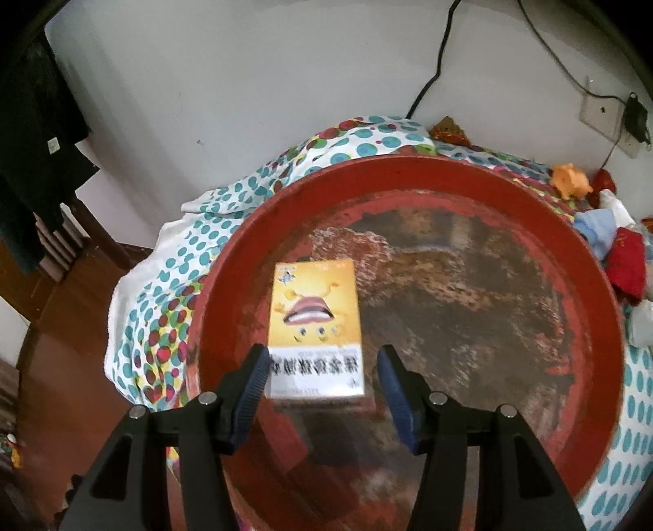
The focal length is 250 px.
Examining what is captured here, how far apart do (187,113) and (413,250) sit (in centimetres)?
54.0

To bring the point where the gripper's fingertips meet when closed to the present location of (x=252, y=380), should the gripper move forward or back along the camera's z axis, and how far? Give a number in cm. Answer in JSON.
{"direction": "back", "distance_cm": 4.0}

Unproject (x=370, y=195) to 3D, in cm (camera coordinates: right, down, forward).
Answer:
(4.7, -8.5, 23.4)

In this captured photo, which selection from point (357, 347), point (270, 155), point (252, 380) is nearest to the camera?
point (252, 380)

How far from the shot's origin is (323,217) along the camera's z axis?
0.736 ft

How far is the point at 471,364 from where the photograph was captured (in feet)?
0.445

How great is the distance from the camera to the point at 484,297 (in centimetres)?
16.0

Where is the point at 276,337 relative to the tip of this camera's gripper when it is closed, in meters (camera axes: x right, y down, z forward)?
(-0.025, -0.005, 0.002)

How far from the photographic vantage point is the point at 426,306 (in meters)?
0.165

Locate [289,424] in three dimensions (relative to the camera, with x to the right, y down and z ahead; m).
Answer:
(-0.019, 0.085, 0.132)

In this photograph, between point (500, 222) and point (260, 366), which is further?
point (500, 222)

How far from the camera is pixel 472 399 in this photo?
0.123 metres

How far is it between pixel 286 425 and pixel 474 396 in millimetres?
117

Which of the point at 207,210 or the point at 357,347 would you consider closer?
the point at 357,347

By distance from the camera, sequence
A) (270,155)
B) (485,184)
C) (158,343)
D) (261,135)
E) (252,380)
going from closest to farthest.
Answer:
(252,380), (485,184), (158,343), (261,135), (270,155)

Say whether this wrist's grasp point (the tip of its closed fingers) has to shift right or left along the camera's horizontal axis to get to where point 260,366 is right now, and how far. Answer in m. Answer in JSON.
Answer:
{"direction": "left", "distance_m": 0.027}

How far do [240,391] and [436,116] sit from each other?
411mm

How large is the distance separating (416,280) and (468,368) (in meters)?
0.075

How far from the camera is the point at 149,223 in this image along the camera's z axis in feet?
2.754

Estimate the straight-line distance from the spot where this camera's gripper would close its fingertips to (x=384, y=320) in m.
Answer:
0.054

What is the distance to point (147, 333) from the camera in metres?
0.298

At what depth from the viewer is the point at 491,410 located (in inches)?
4.55

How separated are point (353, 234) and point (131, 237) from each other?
1.324m

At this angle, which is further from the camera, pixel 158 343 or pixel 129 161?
pixel 129 161

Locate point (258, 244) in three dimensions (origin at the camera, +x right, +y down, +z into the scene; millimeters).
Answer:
(-49, -29, 187)

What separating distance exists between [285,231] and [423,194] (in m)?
0.144

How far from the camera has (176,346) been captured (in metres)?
0.282
